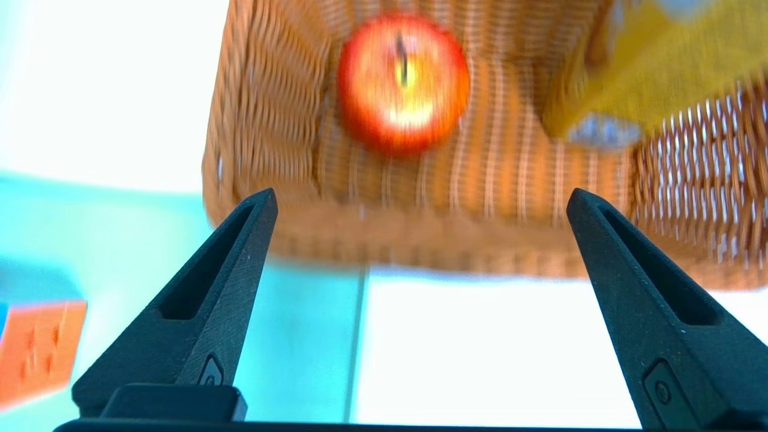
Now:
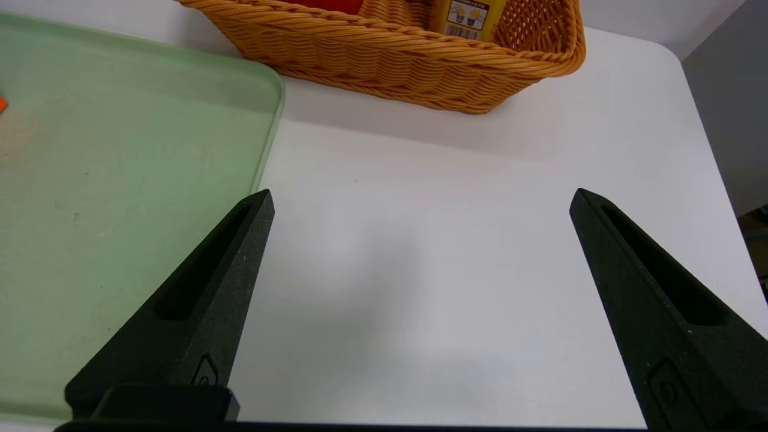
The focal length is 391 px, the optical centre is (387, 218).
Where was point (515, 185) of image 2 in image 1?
hidden
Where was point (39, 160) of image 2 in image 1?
hidden
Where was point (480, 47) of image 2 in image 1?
hidden
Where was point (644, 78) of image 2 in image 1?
out of view
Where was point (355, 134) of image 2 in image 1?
[452, 285]
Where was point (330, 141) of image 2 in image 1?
[424, 298]
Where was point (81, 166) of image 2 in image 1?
hidden
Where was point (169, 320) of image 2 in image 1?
on the gripper
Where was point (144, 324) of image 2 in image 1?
on the gripper
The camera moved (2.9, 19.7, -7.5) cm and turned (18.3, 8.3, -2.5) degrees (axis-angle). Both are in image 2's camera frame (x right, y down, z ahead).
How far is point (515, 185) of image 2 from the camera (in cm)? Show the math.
Match in image 1: hidden, so can't triangulate
Depth ≈ 31.7 cm
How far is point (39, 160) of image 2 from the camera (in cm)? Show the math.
Match in image 1: hidden, so can't triangulate
Depth ≈ 26.3 cm
